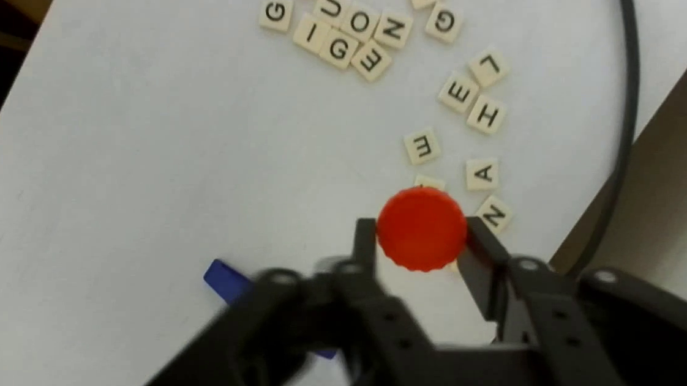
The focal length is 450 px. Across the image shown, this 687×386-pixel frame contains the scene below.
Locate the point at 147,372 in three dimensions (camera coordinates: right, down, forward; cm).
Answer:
(-13.6, 12.5, 31.0)

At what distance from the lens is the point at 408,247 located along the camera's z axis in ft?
0.532

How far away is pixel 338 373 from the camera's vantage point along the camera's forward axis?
300mm

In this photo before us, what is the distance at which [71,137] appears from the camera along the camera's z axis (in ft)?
0.962

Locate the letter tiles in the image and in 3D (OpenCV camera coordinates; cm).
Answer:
[337, 49], at (-0.4, -8.8, 27.3)

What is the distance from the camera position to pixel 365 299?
0.106 metres

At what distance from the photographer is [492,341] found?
0.957ft

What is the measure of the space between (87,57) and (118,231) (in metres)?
0.114

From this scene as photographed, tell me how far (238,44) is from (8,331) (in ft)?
0.843

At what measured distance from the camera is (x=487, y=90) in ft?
0.893

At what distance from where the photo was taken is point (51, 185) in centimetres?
29.8

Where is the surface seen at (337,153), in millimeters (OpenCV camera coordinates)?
(-4, -25, 283)

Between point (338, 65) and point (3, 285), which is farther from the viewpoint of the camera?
point (3, 285)

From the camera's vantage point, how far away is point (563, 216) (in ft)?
0.915

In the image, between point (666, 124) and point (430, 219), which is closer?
point (430, 219)

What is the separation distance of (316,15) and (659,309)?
0.231m

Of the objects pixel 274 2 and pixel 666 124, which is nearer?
pixel 274 2

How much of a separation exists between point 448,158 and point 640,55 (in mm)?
124
